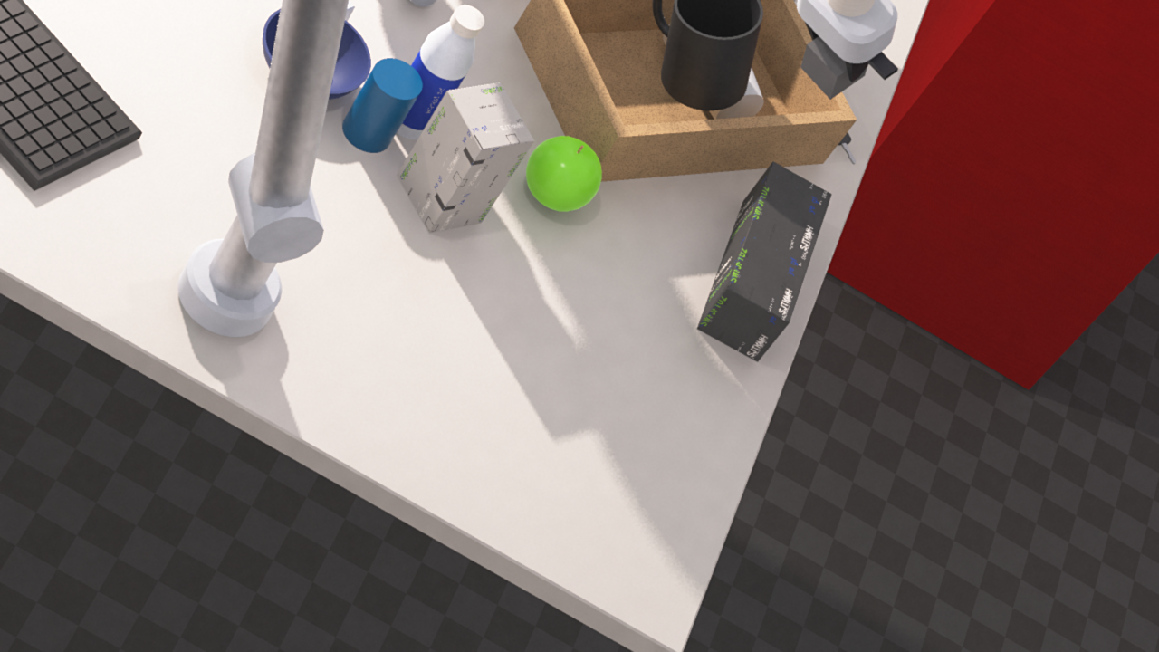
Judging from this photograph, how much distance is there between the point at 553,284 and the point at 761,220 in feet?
0.744

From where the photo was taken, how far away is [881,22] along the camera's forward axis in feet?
8.147

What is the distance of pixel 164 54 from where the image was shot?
276.0 centimetres

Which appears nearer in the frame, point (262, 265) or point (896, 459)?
point (262, 265)

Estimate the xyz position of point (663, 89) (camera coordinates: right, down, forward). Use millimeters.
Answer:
(87, -247, 3020)

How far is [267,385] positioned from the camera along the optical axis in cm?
258.1

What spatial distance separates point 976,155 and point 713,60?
1.319m

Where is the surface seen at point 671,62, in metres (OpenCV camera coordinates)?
(0.092, -0.264, 2.912)

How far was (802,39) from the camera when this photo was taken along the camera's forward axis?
304.9 cm

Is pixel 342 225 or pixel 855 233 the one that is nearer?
pixel 342 225

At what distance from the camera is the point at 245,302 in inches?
101.55

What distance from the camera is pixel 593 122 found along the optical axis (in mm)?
2878

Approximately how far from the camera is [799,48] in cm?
305.4

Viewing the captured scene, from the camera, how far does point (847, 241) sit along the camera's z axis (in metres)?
4.306

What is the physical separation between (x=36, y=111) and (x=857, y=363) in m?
1.897

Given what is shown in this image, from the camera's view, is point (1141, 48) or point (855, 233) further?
point (855, 233)

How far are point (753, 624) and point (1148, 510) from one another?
2.549 feet
